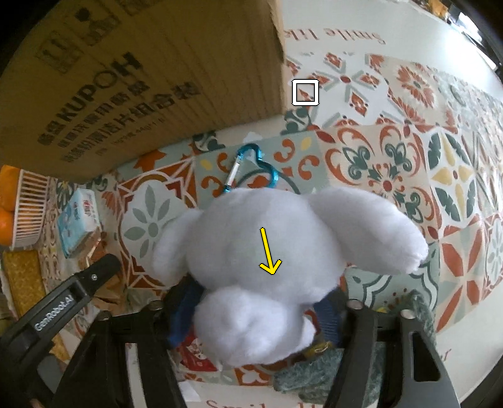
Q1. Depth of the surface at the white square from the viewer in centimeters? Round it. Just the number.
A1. 14

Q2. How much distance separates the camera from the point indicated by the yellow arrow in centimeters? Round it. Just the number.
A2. 7

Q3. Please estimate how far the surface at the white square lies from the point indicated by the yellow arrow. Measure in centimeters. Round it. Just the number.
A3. 14

